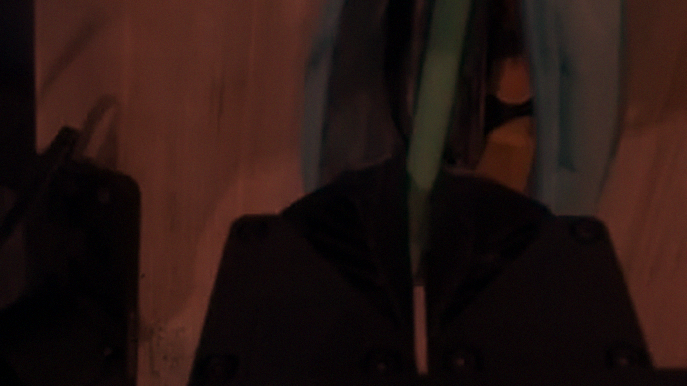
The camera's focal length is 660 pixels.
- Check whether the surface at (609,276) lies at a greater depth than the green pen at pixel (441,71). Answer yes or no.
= no
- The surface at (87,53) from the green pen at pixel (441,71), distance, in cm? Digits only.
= 24
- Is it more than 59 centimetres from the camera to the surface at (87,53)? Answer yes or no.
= no
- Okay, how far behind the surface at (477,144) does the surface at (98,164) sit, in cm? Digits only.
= 12
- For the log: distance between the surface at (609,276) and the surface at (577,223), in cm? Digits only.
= 2
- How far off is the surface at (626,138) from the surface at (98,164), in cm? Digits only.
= 27
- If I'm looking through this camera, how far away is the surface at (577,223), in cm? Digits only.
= 16
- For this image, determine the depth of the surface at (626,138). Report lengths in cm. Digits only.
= 26
